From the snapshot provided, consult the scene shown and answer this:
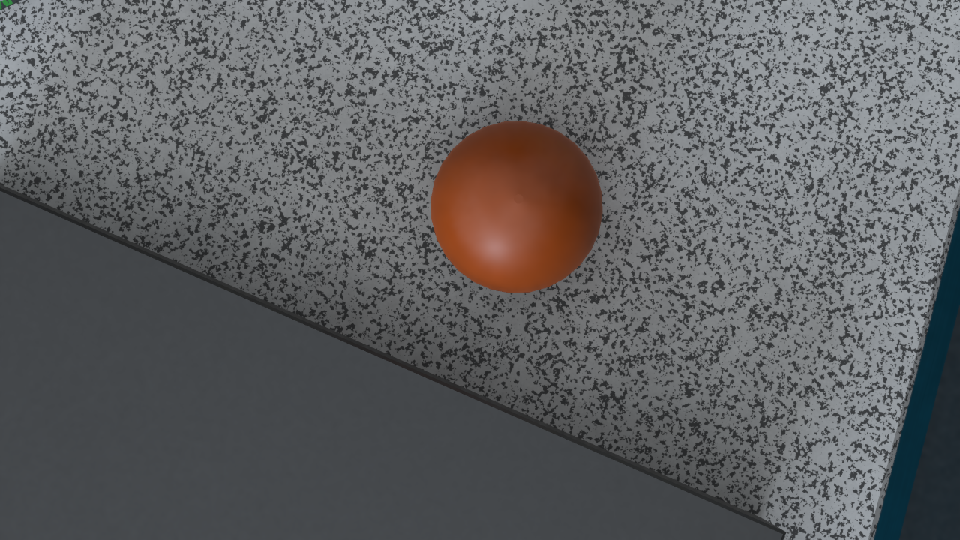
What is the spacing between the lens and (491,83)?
459mm

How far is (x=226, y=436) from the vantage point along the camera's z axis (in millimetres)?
416

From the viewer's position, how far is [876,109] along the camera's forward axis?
0.458m

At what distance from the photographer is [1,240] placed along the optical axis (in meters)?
0.418

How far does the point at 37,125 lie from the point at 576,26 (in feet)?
0.505

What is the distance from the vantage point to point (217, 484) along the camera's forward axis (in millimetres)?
415

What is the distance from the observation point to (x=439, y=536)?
0.414 m

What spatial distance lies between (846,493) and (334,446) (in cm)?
14.4

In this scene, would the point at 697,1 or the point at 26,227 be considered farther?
the point at 697,1

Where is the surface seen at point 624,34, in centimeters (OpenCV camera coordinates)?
(4.1, -6.6, 45.9)

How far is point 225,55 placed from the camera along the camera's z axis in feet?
1.506

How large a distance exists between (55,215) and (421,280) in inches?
3.98

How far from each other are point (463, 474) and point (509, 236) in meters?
0.062

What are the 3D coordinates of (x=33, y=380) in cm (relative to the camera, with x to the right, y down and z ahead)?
(-11.4, 2.8, 41.7)

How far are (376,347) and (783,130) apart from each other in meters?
0.129

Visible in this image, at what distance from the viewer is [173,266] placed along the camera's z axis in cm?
41.8

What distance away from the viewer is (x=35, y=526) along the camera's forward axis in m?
0.415

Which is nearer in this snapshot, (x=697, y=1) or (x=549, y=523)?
(x=549, y=523)

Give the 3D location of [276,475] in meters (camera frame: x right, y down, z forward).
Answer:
(-0.052, 0.052, 0.415)

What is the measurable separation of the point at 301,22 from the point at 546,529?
0.158 metres
